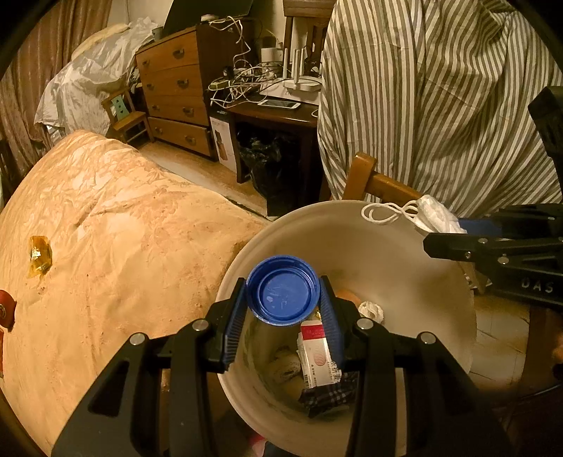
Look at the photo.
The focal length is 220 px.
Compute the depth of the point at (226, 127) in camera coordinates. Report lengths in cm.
98.6cm
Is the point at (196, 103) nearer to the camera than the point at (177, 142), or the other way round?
the point at (196, 103)
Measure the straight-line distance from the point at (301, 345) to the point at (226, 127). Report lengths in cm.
103.9cm
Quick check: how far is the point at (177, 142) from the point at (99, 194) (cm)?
125.7cm
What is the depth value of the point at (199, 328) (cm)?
7.1cm
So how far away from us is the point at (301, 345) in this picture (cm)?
29.5cm
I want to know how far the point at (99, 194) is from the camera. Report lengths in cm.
29.6cm
